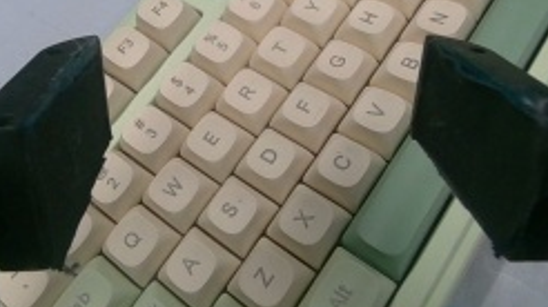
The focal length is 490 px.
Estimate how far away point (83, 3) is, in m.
0.244
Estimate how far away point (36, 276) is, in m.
0.139
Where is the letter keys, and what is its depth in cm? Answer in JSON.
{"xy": [255, 156], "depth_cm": 14.4}
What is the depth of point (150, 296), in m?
0.132
